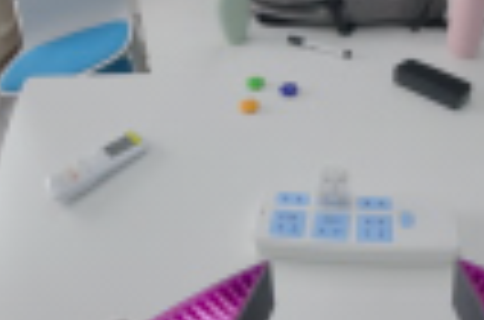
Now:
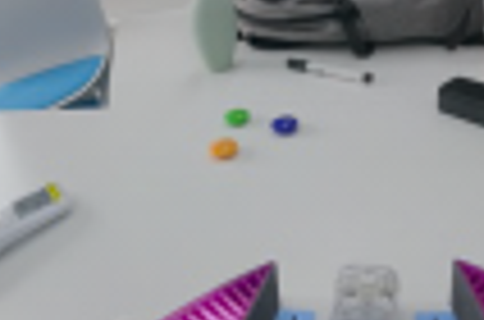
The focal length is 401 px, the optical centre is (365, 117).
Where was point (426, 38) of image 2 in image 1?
[396, 21]
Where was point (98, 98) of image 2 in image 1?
[131, 63]
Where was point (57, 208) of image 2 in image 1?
[137, 149]
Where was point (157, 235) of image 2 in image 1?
[212, 161]
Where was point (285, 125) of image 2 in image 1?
[289, 89]
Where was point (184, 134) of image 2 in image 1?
[218, 95]
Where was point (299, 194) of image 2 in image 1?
[299, 136]
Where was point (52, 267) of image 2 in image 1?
[141, 186]
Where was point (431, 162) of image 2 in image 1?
[384, 119]
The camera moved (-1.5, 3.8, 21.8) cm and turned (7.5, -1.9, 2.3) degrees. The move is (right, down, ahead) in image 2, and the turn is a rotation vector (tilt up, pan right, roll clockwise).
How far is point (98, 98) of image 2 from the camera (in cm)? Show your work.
Match in image 1: (131, 63)
Lens distortion: too large to triangulate
Estimated depth ≈ 71.1 cm
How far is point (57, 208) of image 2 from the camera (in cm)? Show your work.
Match in image 1: (137, 149)
Lens distortion: too large to triangulate
Estimated depth ≈ 27.8 cm
